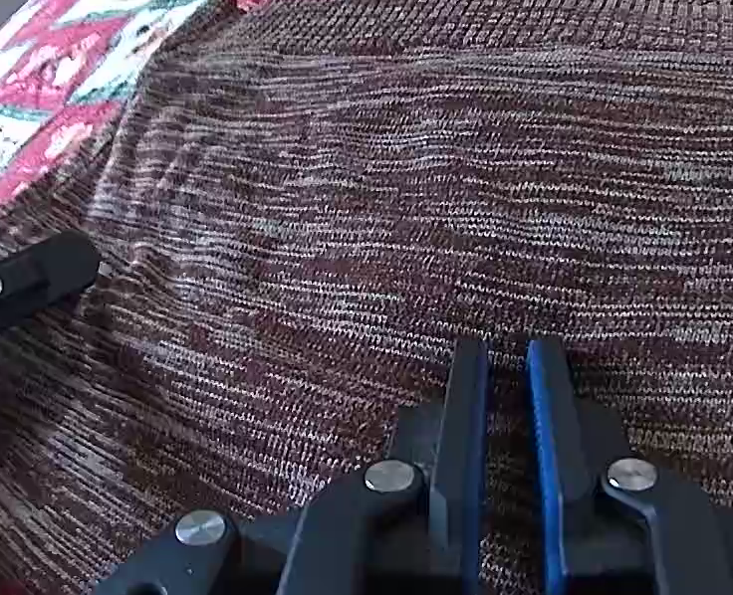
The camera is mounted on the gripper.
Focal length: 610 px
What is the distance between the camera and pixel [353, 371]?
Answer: approx. 13.4 centimeters
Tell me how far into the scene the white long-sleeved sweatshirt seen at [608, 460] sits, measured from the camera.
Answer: not in frame
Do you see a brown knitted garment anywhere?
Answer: yep
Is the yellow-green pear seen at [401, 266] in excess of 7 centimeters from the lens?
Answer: yellow-green pear not found
